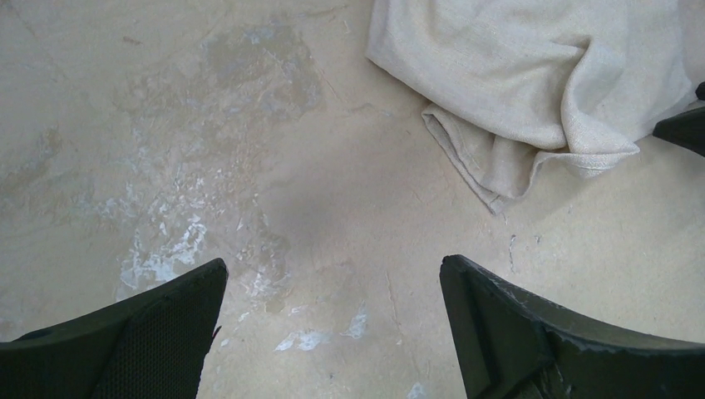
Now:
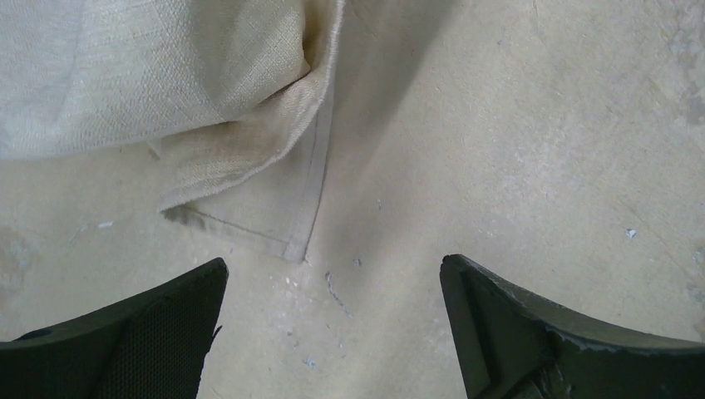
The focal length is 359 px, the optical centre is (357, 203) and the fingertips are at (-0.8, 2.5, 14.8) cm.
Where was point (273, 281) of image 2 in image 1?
[475, 219]
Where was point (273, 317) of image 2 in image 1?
[461, 245]
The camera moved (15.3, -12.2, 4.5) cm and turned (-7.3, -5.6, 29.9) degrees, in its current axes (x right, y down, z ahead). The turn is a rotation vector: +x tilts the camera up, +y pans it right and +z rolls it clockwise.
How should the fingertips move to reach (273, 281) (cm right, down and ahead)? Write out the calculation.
Same point in image 1: (475, 219)
Lens distortion: small
Corrected for the turn = (475, 219) rotated by (7.3, 5.6, -29.9) degrees = (495, 101)
Disparity in x = 495 - 273 = 222 px
Pixels from centre = 495 - 357 = 138 px
Depth = (focal length × move right - pixels from centre × move ahead) / disparity = (359 × 15.3 - 138 × 4.5) / 222 = (5492.7 - 621) / 222 = 4871.7 / 222 = 21.9 cm
Right of the camera = (x - centre x) × depth / focal length = (273 - 357) × 21.9 / 359 = -5.1 cm
Down from the camera = (y - centre y) × depth / focal length = (281 - 203) × 21.9 / 359 = 4.8 cm
From the fingertips = (right, down, depth) - fingertips = (-5.1, 4.8, 21.9) - (-0.8, 2.5, 14.8) = (-4.3, 2.3, 7.1) cm
Would the fingertips close on that exact spot? no
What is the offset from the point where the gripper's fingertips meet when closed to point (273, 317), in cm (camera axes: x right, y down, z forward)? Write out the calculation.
Same point in image 1: (461, 245)
Lens distortion: small
Corrected for the turn = (461, 245) rotated by (7.3, 5.6, -29.9) degrees = (495, 133)
Disparity in x = 495 - 273 = 222 px
Pixels from centre = 495 - 357 = 138 px
Depth = (focal length × move right - pixels from centre × move ahead) / disparity = (359 × 15.3 - 138 × 4.5) / 222 = (5492.7 - 621) / 222 = 4871.7 / 222 = 21.9 cm
Right of the camera = (x - centre x) × depth / focal length = (273 - 357) × 21.9 / 359 = -5.1 cm
Down from the camera = (y - centre y) × depth / focal length = (317 - 203) × 21.9 / 359 = 7.0 cm
From the fingertips = (right, down, depth) - fingertips = (-5.1, 7.0, 21.9) - (-0.8, 2.5, 14.8) = (-4.3, 4.5, 7.1) cm
Would the fingertips close on that exact spot? no
